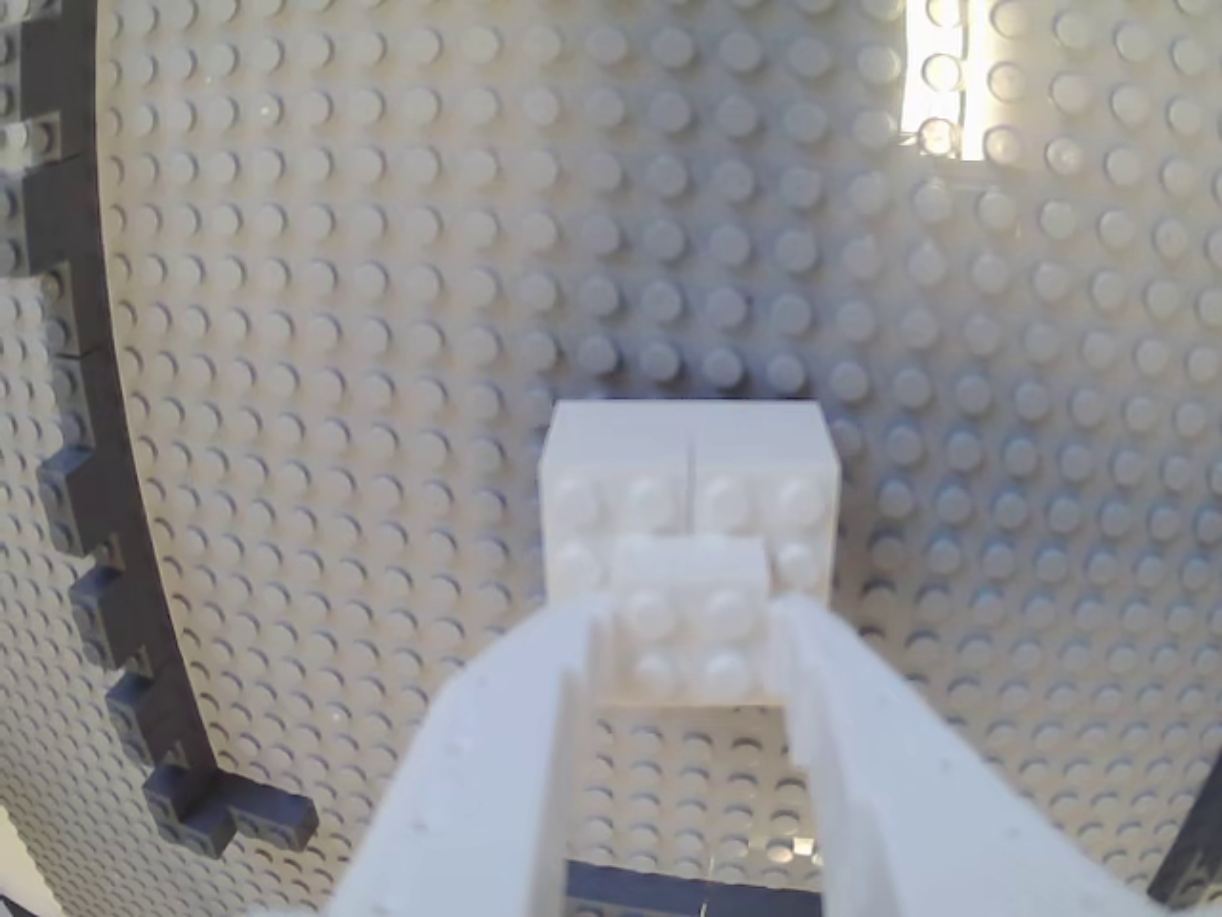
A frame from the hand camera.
From this vantage point, how far off is the white Lego brick at column 690, row 635?
1) 11.3 cm
2) 3.5 cm
3) 20.2 cm
4) 6.3 cm
1) 11.3 cm

Measure the width of the white Lego brick at column 690, row 635 from the image. Report lengths in centimetres.
1.6 cm.

